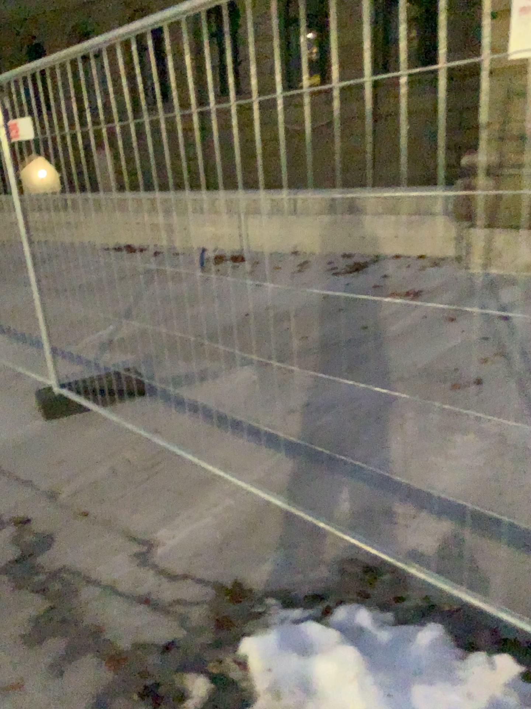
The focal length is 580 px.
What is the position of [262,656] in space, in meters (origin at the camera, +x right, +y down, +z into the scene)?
(0.00, 0.90, 1.70)

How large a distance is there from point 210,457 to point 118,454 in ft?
1.70

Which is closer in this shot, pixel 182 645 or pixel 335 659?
pixel 335 659

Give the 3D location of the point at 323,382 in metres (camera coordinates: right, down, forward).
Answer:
(0.40, 0.24, 3.89)

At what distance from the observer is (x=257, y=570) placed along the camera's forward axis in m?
2.16

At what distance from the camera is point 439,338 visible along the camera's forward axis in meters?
4.56

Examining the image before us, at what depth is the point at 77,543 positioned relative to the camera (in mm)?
2424

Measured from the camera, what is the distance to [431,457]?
288 cm

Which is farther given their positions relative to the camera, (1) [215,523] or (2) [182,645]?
(1) [215,523]

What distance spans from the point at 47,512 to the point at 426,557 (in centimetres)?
168

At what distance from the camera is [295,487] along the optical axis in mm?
2666

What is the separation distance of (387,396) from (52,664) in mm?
2388

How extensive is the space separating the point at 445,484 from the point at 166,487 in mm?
1301

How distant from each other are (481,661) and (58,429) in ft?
8.85

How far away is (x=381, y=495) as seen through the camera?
2.59 metres

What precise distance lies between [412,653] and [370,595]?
35 centimetres

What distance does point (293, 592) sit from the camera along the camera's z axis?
2.03 meters

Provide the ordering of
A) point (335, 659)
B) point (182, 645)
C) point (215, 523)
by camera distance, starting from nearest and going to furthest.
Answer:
point (335, 659) → point (182, 645) → point (215, 523)

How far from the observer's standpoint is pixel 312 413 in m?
3.45

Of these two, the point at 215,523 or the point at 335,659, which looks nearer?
the point at 335,659

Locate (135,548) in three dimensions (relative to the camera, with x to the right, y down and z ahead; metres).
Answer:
(-0.52, 0.82, 2.36)

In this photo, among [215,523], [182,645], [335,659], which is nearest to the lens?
[335,659]

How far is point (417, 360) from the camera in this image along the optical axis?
414 centimetres
